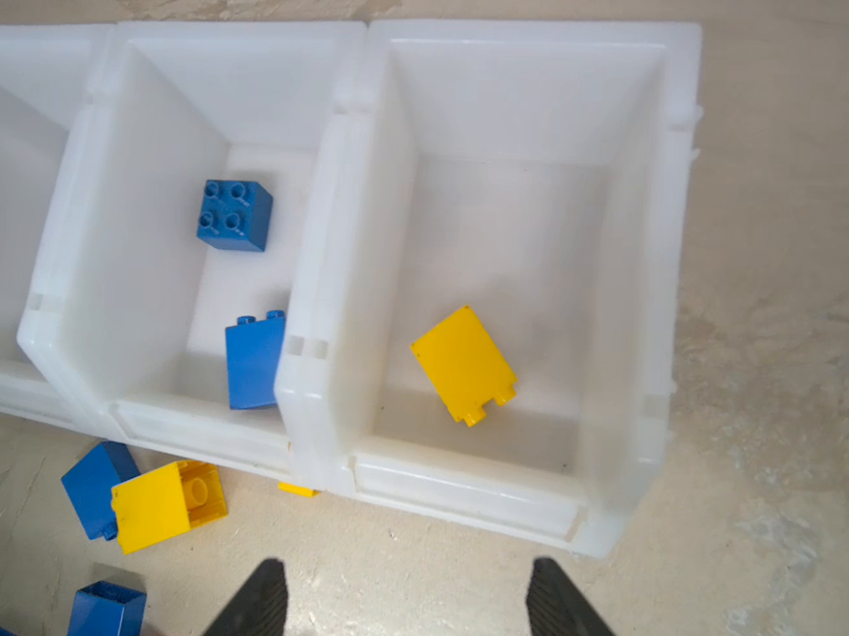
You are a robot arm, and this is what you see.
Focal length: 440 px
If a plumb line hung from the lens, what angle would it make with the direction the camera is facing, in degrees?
15 deg
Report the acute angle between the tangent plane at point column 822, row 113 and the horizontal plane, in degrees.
0 deg
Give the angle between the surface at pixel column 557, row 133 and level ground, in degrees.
89 deg
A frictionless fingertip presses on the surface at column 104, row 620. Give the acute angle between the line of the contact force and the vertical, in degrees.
1 deg
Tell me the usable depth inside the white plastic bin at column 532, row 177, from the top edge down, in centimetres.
7.7 centimetres
